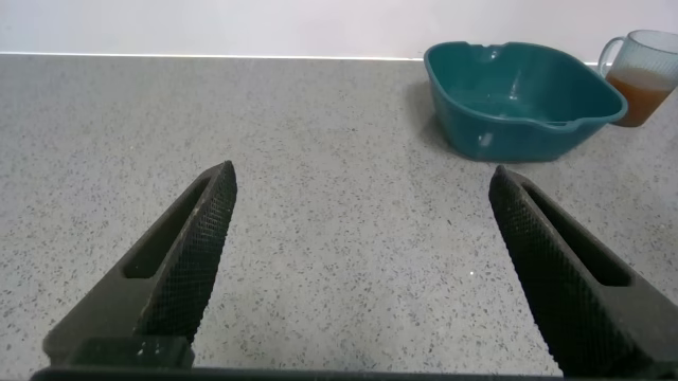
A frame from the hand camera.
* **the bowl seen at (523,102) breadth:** 206 millimeters
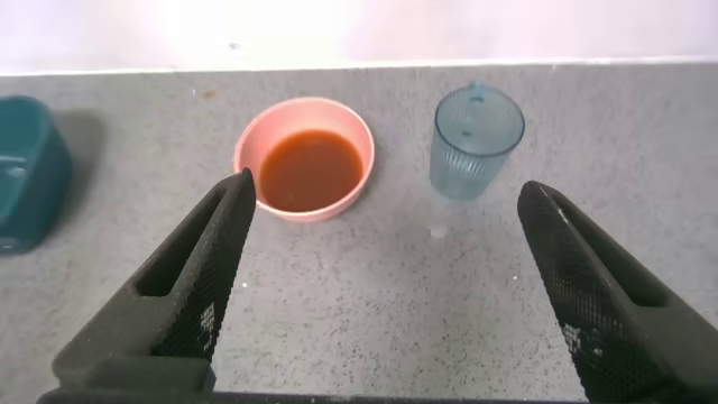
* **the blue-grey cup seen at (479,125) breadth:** 80 millimeters
